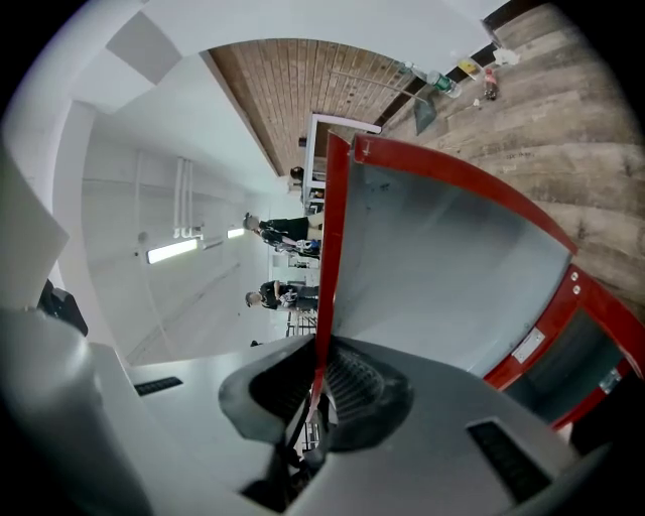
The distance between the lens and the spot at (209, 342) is 3.5 m.
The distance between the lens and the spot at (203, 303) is 3.4 m.
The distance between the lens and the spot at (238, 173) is 2.9 m.
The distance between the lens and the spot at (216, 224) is 3.6 m.
